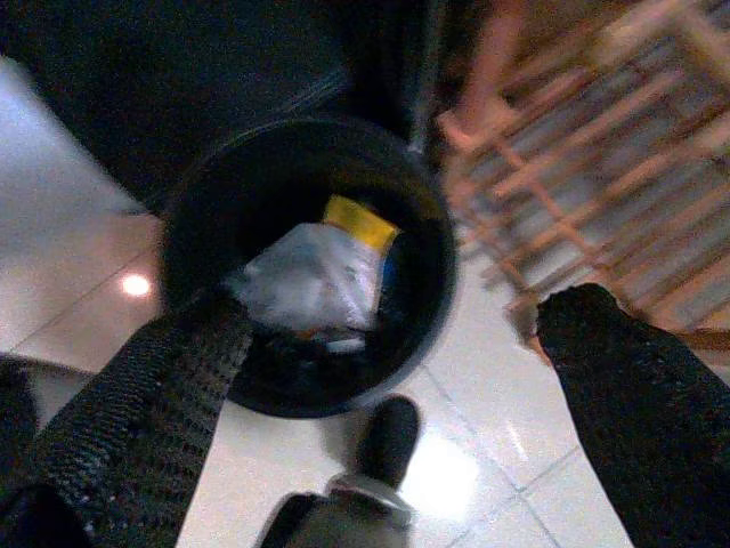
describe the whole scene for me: The camera looks down into a round black bin with a crumpled silvery-white wrapper and something yellow inside. The bin stands on a pale, shiny tiled floor, with a blurry orange-brown slatted rack to the right. Two dark, textured gripper fingers reach in from the bottom corners, and a dark shoe shows below the bin.
Straight-line distance, the crumpled silvery wrapper at (306, 280) to the spot at (76, 45) (cm)? Digits only. 30.4
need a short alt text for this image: A gripper's view down into a black trash bin on a tiled floor beside a slatted rack.
How far is the spot at (76, 45) from me, looking through this camera (cm)? Digits only. 41.6
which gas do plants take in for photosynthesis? Carbon dioxide
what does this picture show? It shows a blurry top-down view of a black bin with some litter in it, framed by two dark gripper fingers over a light tiled floor.
Who's farther from the camera here, the crumpled silvery wrapper at (306, 280) or the spot at (438, 496)? spot at (438, 496)
